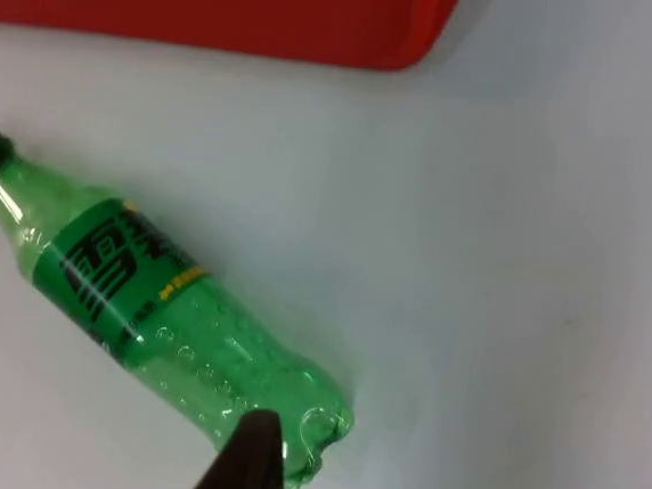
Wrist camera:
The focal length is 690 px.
what is distance of pixel (x=9, y=160) to the camera
a: 23.3 inches
b: 63.7 inches
c: 14.1 inches
d: 38.6 inches
c: 14.1 inches
what is distance between pixel (x=9, y=160) and pixel (x=165, y=408)
a: 6.0 inches
b: 10.6 inches
a: 6.0 inches
Give me the depth of pixel (x=384, y=63).
a: 22.7 inches
b: 33.8 inches
c: 15.3 inches
c: 15.3 inches
Please compare pixel (x=124, y=7) and pixel (x=577, y=423) and say which is nearer to the camera.
a: pixel (x=577, y=423)
b: pixel (x=124, y=7)
a: pixel (x=577, y=423)
